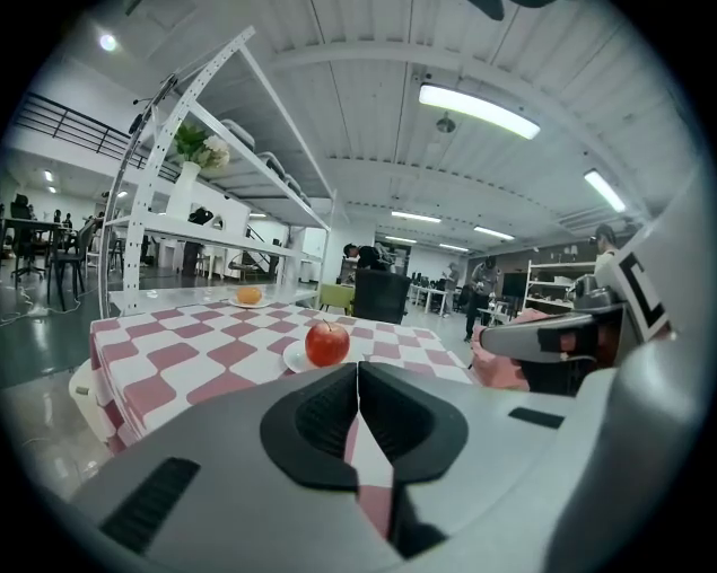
How long would a straight line from pixel <348, 291> to pixel <288, 366> be in metres? A rough figure will do.
=> Approx. 2.4 m
Depth estimate for pixel <267, 340>, please. I need it in metres. A rough figure will do.
=> Approx. 0.3 m
How far into the scene is pixel <401, 186>, counting from the camera in metres? A rough figure will do.
=> Approx. 3.4 m
What's the range from the camera to pixel <384, 236> in metres? A rough figure will do.
=> Approx. 5.6 m
